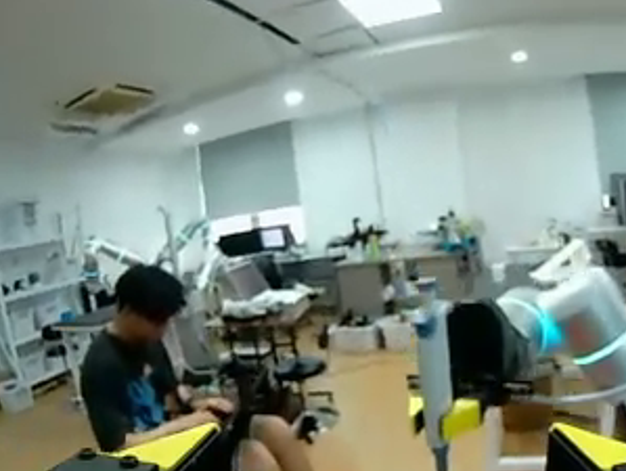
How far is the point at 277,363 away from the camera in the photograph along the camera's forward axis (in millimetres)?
2788

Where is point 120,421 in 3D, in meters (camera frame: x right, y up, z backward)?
(-0.643, -0.578, -1.253)

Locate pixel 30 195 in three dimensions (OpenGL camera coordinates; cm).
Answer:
(-309.0, 48.0, -411.5)

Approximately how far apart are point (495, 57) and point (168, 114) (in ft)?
10.753

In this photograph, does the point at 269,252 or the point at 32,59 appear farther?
the point at 269,252

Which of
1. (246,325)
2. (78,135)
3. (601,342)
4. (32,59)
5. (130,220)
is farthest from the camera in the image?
(130,220)

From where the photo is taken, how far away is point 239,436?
1.325 metres

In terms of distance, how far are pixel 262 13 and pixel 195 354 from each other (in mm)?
2336

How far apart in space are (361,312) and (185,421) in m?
2.746

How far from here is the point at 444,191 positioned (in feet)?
16.176

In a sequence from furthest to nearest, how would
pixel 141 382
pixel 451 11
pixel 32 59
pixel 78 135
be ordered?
1. pixel 78 135
2. pixel 451 11
3. pixel 32 59
4. pixel 141 382

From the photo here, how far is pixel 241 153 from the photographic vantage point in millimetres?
5904

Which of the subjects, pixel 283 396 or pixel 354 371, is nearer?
pixel 283 396

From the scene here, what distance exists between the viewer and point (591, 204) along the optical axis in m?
4.328

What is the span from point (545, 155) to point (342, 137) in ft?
7.949

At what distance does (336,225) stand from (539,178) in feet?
8.157

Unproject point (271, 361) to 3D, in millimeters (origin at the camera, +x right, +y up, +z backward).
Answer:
(-285, -810, -2812)

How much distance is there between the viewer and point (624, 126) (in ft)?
13.431

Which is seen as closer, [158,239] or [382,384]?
[382,384]

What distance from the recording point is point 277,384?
268.3 centimetres

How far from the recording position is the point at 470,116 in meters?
4.773

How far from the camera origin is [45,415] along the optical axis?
3.048m

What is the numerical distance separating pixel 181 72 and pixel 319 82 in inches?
53.64
